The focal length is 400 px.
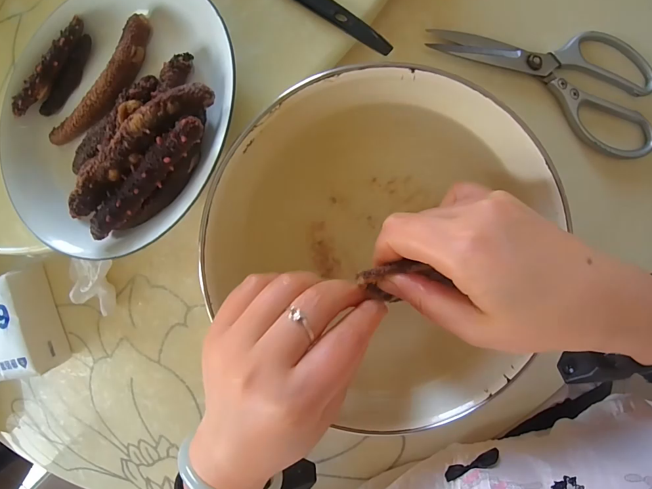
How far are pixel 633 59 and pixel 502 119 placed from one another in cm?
19.4

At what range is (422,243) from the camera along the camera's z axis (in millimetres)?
177

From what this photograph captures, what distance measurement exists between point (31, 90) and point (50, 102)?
0.071ft

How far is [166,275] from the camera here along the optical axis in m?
0.30

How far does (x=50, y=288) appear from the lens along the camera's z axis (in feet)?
1.01

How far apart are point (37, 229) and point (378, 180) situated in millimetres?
236

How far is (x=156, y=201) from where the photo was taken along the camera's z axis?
0.728ft

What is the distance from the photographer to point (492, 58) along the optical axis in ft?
0.83

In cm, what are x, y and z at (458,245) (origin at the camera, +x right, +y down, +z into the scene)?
(5.7, 0.0, 16.7)

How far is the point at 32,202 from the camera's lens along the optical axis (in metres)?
0.23

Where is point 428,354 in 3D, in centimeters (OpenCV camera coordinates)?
(7.0, 7.5, 26.3)

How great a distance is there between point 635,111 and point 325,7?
0.26 meters

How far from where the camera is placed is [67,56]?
8.38 inches

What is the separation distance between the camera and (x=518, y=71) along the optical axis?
0.26m

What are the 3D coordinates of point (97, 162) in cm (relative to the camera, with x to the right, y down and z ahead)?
(-12.8, -4.9, 19.9)

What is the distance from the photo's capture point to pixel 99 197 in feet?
0.67
